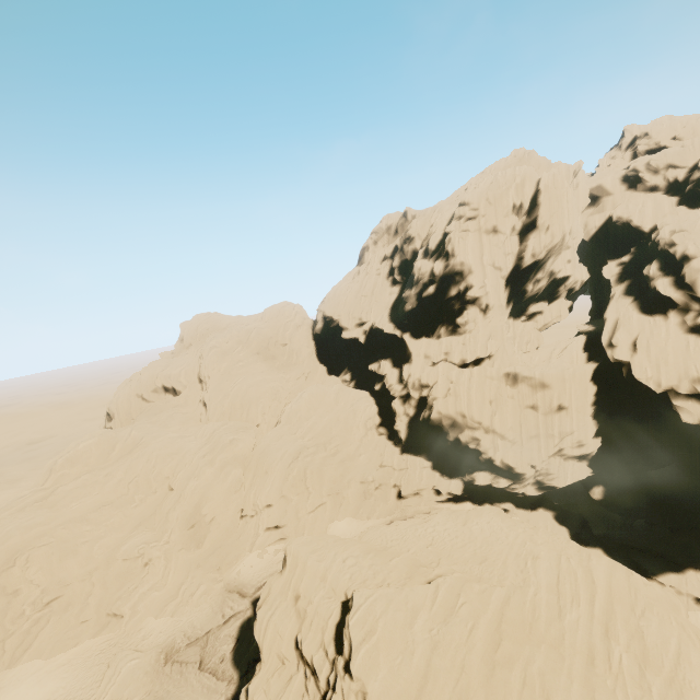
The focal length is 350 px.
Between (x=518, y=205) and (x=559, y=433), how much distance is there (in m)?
26.5

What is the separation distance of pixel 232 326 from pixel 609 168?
7158cm

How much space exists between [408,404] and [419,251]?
833 inches

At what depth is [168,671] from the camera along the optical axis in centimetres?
2864

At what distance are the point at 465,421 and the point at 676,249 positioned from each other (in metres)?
29.4

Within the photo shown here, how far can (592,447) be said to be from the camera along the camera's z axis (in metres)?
37.9

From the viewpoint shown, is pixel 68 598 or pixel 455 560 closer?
pixel 455 560

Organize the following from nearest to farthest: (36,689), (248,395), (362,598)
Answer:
1. (362,598)
2. (36,689)
3. (248,395)

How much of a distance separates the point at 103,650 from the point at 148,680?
7.02 meters

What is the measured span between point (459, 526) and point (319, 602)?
50.7 feet

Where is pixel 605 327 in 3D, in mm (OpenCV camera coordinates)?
(30077, -2641, 41219)

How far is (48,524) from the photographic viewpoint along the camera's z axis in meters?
34.5

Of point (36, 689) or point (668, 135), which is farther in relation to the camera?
point (668, 135)

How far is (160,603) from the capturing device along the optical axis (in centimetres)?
3434

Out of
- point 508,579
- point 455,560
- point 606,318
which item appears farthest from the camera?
point 606,318

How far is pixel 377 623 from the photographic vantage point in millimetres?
17375

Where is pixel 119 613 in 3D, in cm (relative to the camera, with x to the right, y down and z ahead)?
(-2210, 2525, 3359)

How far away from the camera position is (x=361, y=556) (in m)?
22.7

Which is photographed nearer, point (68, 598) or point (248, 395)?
point (68, 598)

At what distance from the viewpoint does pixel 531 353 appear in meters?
46.6

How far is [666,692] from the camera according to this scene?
17.1 meters

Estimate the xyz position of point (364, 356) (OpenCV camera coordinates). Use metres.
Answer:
(2.42, 0.99, 57.31)

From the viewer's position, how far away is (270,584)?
24.2 m
